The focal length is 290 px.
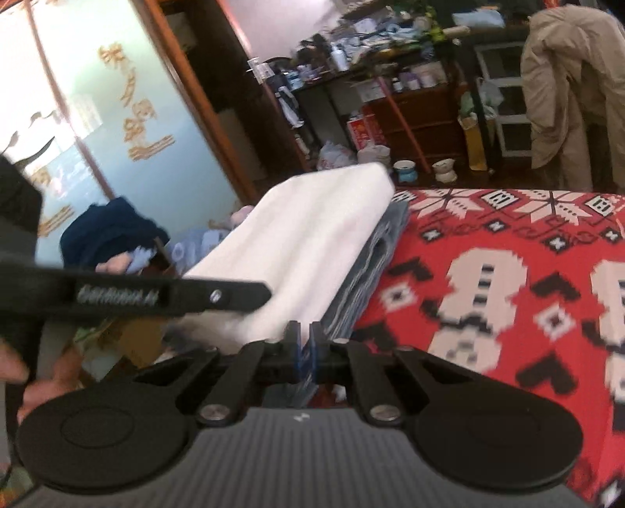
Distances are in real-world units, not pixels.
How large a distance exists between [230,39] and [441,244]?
216.4 centimetres

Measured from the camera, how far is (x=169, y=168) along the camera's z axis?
4.485 ft

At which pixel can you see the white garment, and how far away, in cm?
(313, 242), 19.7 cm

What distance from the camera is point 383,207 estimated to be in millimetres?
247

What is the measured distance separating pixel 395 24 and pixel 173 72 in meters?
1.289

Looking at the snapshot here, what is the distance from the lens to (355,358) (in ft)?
0.271

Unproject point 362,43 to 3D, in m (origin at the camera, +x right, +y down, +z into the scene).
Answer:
(0.359, -1.236, 1.316)

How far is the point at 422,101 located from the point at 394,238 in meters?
1.389

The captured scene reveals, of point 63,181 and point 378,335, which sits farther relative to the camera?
point 63,181

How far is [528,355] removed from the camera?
12.9cm

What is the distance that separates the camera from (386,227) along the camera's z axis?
25.2 cm

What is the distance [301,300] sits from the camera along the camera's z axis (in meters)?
0.165

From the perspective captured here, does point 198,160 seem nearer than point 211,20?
Yes

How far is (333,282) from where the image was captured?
0.604ft

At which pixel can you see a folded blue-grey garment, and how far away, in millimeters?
[375,270], 228 millimeters

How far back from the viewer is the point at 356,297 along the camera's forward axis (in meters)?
0.210

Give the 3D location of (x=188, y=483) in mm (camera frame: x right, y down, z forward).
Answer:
(-18, 37, 34)

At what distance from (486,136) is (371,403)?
145.1 centimetres

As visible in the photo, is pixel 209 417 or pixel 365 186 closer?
pixel 209 417
